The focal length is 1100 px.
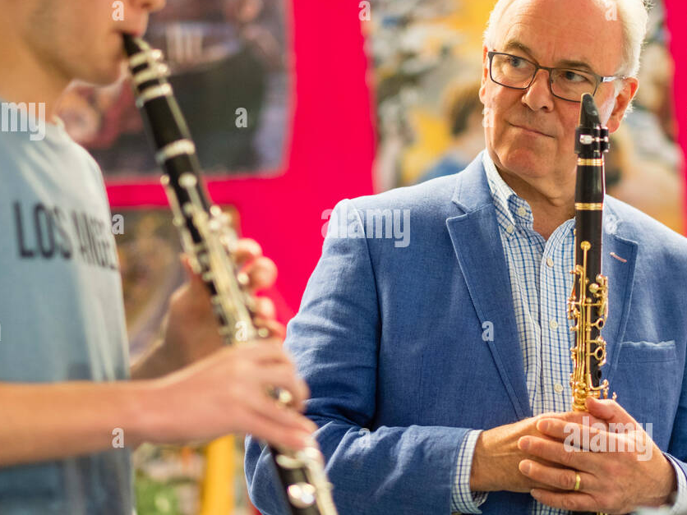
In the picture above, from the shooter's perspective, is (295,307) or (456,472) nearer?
(456,472)

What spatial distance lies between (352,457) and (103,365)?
43 cm

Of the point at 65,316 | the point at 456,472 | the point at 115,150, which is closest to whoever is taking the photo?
the point at 65,316

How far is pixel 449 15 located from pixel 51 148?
5.85ft

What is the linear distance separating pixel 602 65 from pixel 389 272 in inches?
19.4

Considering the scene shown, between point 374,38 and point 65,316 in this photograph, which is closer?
point 65,316

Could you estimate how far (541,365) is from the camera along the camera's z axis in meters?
1.72

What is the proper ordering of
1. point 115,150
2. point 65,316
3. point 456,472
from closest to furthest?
point 65,316 → point 456,472 → point 115,150

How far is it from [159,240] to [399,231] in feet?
3.91

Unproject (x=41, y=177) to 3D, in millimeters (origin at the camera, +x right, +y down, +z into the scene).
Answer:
(-362, -96, 1327)

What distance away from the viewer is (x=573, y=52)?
1778mm

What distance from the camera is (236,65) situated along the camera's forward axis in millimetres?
2898

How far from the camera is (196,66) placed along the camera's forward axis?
2.85 m

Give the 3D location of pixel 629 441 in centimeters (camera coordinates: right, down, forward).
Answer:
(41, 26, 157)

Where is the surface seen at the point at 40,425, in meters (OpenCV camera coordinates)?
(-0.34, 0.19, 1.22)

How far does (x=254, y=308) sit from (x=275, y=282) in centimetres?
157

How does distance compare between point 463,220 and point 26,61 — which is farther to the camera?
point 463,220

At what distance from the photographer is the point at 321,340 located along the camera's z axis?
5.53 ft

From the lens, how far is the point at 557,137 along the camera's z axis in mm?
1758

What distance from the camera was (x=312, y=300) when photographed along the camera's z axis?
1747 millimetres

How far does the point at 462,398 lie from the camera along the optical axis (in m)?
1.68

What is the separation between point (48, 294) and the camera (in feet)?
4.25

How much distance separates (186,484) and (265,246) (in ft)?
2.22
